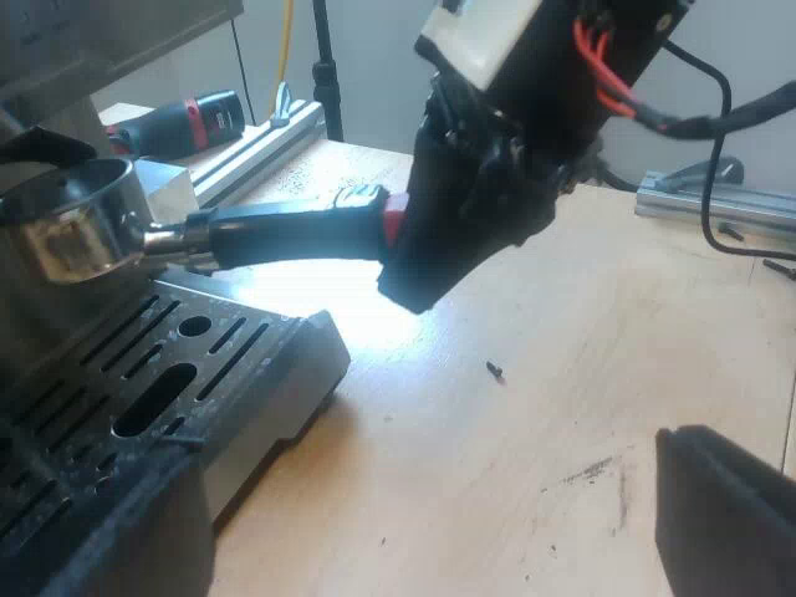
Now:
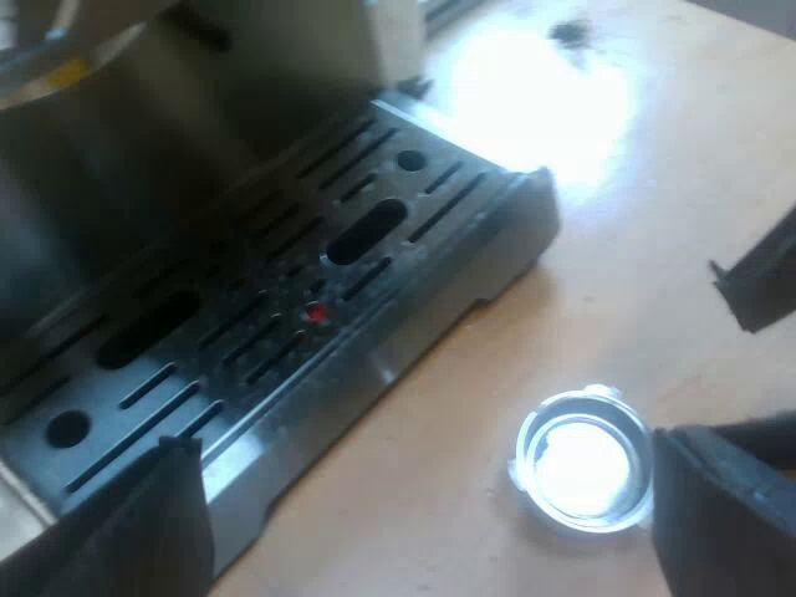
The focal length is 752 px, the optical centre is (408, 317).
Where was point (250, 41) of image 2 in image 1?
[10, 245]
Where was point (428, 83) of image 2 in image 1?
hidden
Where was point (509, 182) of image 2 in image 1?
[290, 326]
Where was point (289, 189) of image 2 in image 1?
[73, 376]
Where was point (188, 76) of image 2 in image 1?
out of view
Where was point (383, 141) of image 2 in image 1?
[166, 313]
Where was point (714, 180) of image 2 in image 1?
[480, 295]
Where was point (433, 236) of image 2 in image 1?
[223, 389]
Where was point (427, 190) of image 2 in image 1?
[213, 349]
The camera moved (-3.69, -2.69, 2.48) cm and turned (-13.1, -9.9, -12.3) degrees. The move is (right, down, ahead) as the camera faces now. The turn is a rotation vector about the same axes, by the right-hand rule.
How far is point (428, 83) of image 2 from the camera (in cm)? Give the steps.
Same point in image 1: hidden, so can't triangulate
Estimated depth ~ 55.6 cm
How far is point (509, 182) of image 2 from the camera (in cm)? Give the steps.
Same point in image 1: (290, 326)
Lens distortion: small
With the camera's turn undone = (290, 326) rotated by (13.1, 9.9, 12.3) degrees = (439, 141)
Disparity in x = 439 - 509 = -70 px
Pixels from centre = 439 - 408 = 31 px
Depth = (focal length * move right - pixels from centre * move ahead) / disparity = (752 * (-3.69) - 31 * 2.48) / (-70) = (-2774.88 - 76.88) / (-70) = -2851.76 / (-70) = 40.7 cm
